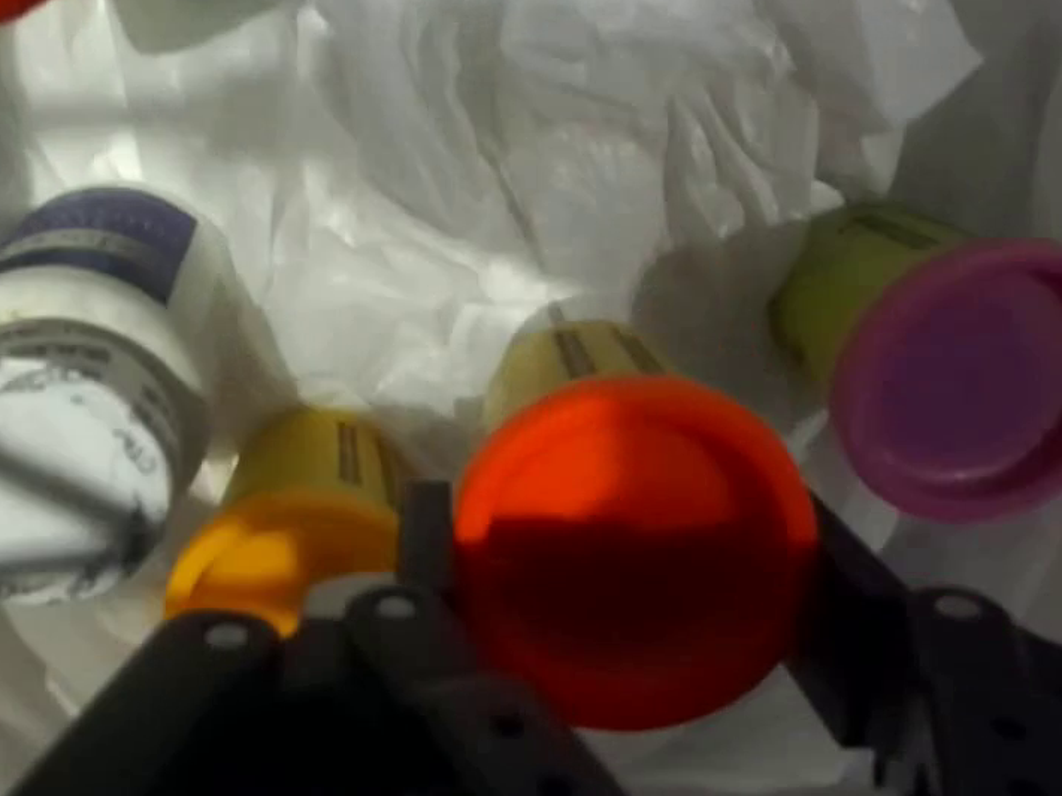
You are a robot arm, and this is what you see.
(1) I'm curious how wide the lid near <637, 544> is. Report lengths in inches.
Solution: My estimate is 1.9 in.
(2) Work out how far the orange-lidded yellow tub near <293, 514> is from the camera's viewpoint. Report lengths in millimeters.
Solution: The depth is 191 mm.
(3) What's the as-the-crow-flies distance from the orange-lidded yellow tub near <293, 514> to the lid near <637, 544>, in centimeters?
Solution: Somewhere around 6.8 cm.
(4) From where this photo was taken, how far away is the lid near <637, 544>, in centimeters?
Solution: The lid near <637, 544> sits about 14.6 cm away.
